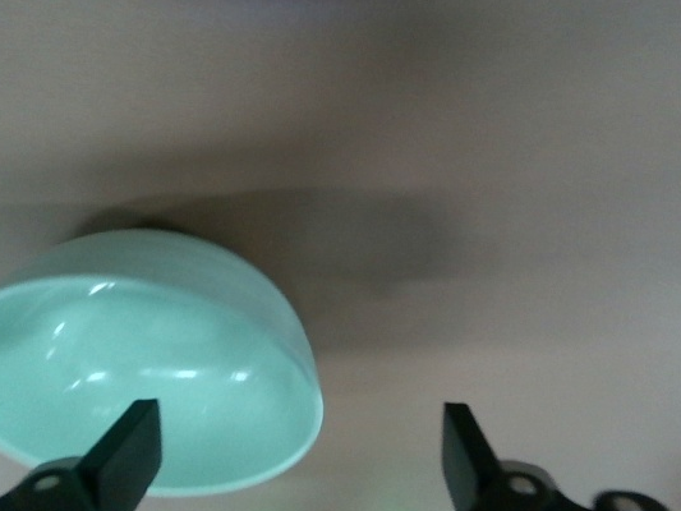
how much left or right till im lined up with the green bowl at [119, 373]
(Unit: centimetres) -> 9.3 cm left to line up with the green bowl at [119, 373].
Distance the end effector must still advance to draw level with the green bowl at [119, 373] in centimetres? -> Around 7.0 cm forward.
